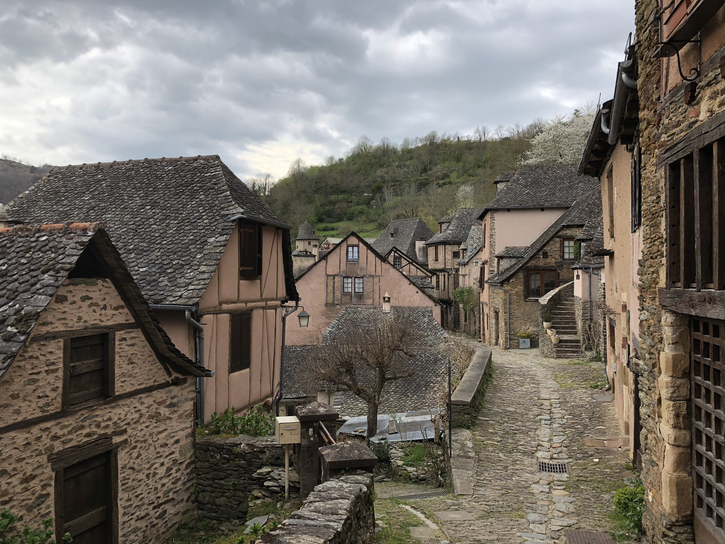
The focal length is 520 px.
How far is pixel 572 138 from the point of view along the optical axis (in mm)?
40375

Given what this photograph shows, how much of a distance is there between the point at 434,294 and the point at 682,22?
4380 centimetres

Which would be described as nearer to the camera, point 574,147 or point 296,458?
point 296,458

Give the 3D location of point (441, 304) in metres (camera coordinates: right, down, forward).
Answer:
(6.65, 2.73, 43.81)

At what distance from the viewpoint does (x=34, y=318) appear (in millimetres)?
6188

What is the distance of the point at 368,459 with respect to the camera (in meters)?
5.52

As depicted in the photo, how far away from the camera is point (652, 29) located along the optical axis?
5598mm

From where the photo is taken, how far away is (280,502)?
7.56 m

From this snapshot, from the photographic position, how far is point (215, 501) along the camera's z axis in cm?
900

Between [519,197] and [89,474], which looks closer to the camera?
[89,474]

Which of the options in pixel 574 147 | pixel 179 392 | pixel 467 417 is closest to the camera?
pixel 179 392

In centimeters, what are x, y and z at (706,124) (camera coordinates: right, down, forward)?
(285, -123, 431)

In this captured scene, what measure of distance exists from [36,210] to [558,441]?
13461 millimetres

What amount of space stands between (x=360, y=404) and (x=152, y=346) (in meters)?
13.6

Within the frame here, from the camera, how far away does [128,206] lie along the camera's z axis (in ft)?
41.8

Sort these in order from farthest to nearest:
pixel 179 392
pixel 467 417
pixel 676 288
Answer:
pixel 467 417 > pixel 179 392 > pixel 676 288

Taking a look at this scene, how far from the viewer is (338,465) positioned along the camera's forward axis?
17.9ft

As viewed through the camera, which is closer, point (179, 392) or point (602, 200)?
point (179, 392)

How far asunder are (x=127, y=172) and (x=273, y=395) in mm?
7141

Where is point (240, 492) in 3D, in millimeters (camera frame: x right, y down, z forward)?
(-2059, 3701, 8727)

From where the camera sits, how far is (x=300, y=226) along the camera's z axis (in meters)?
64.9

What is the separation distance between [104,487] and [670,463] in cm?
726

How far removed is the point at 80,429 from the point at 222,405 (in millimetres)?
4284
